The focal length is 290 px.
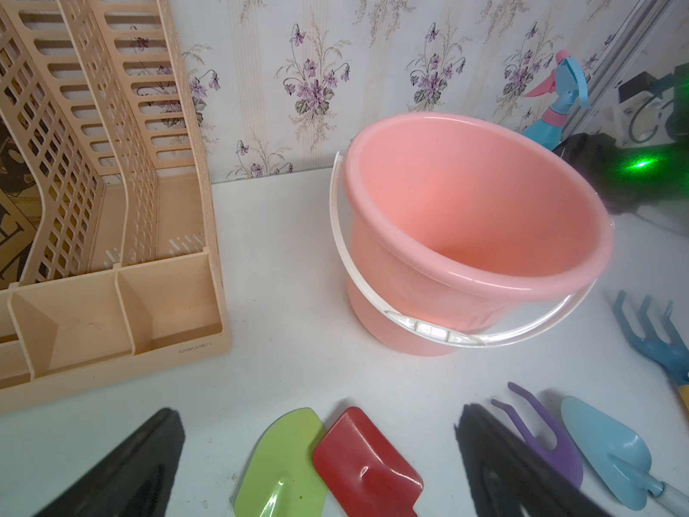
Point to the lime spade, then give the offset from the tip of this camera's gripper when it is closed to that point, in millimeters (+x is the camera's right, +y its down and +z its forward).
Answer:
[280,466], offset (-51, 125, 162)

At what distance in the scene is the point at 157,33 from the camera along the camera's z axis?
0.339 metres

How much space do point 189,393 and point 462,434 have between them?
0.281 m

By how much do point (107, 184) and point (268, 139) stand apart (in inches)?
10.51

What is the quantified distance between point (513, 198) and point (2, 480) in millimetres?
530

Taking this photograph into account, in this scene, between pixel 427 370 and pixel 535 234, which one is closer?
pixel 535 234

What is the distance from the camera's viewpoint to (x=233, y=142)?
475 millimetres

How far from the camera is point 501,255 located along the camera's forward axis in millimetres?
341

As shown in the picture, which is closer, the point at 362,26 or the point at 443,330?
the point at 443,330

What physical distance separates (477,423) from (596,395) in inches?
14.70

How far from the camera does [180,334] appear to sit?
1.025 ft

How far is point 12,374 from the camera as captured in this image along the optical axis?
9.72 inches

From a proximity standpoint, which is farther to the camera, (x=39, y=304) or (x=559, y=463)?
(x=559, y=463)

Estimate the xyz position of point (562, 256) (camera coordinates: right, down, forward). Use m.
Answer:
(0.180, -0.002, 0.257)

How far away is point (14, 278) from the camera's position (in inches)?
10.07

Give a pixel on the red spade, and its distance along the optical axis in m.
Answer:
(364, 466), 0.266 m

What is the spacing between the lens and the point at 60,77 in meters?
0.328

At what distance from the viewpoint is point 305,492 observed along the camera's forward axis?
0.247 m

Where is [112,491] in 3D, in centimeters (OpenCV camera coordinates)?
(-5.1, 4.8, 6.0)
